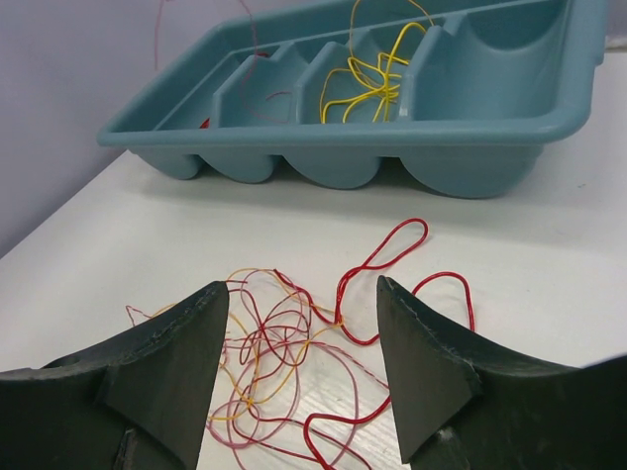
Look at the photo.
Q: Ranking the surface at (48,202) and the surface at (178,230) by distance from the camera, which comes out farther?
A: The surface at (48,202).
Q: By what amount is the surface at (409,39) deeper than the surface at (346,448)?
A: 10.0 inches.
Q: In terms of depth, which comes first from the camera: the surface at (609,233) or the surface at (144,444)?
A: The surface at (144,444).
Q: The surface at (446,191) — depth?
A: 12.9 inches.
Q: In three-dimensional space, how far apart are the surface at (609,233) and the surface at (178,230)?
A: 15.7 inches.
